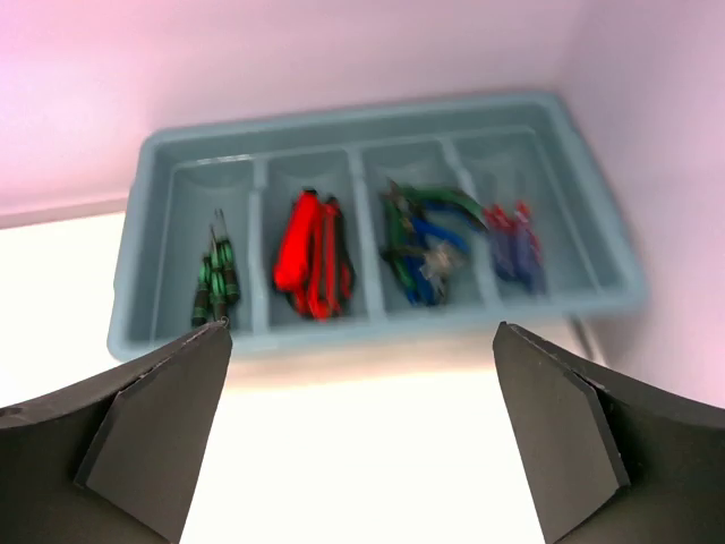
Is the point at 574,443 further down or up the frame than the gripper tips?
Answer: Down.
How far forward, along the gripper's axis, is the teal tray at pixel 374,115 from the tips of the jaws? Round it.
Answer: 16 in.
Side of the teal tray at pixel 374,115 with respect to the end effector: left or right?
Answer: Right.
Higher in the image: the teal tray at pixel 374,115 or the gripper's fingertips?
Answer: The teal tray at pixel 374,115.
